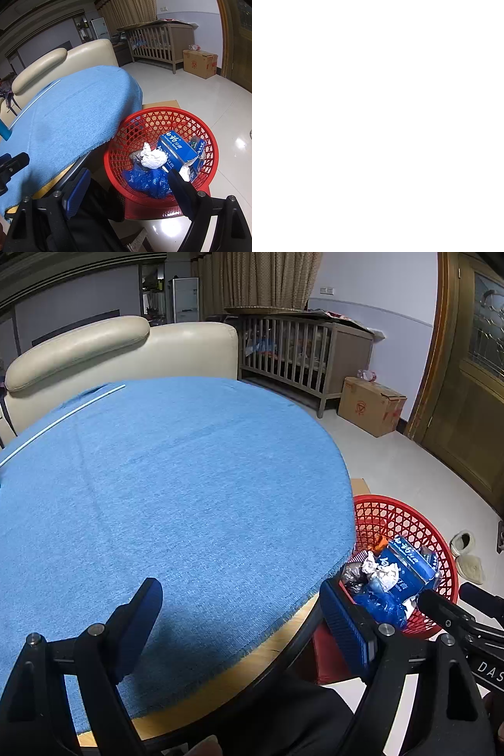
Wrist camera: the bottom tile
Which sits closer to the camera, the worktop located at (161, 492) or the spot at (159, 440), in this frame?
The worktop located at (161, 492).
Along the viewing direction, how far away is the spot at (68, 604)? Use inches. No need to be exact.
6 in.
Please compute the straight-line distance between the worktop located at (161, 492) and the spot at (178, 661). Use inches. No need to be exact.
7 in.
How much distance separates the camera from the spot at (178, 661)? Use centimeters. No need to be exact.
14 cm.
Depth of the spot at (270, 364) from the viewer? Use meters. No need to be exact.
2.07 m.
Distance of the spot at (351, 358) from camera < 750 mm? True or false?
False.
